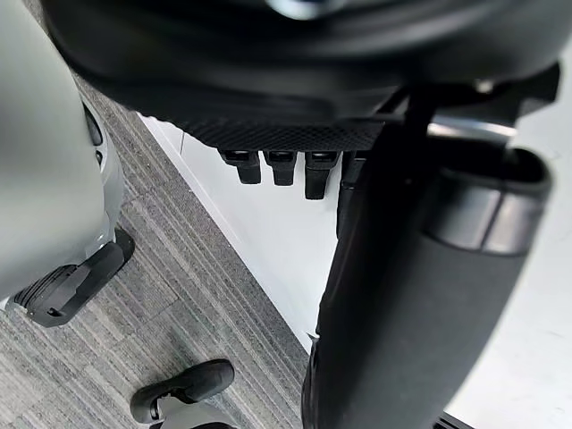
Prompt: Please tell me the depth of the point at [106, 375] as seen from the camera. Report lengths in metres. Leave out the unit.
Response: 0.502

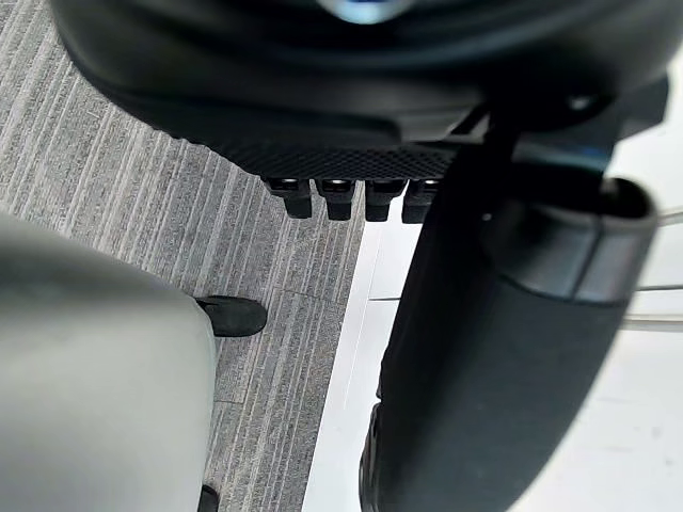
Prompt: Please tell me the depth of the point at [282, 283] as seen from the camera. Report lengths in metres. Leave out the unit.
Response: 0.610

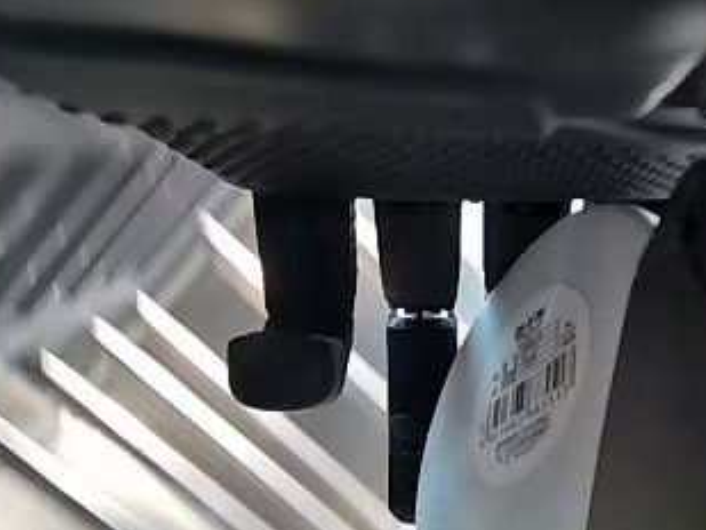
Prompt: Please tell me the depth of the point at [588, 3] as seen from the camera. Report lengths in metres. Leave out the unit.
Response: 0.047

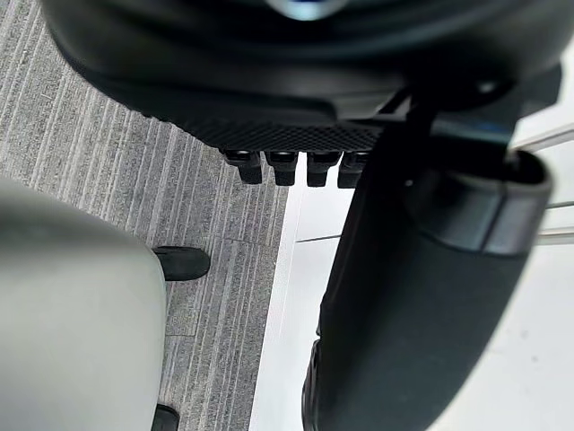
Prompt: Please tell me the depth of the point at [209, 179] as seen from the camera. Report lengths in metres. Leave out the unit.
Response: 0.598

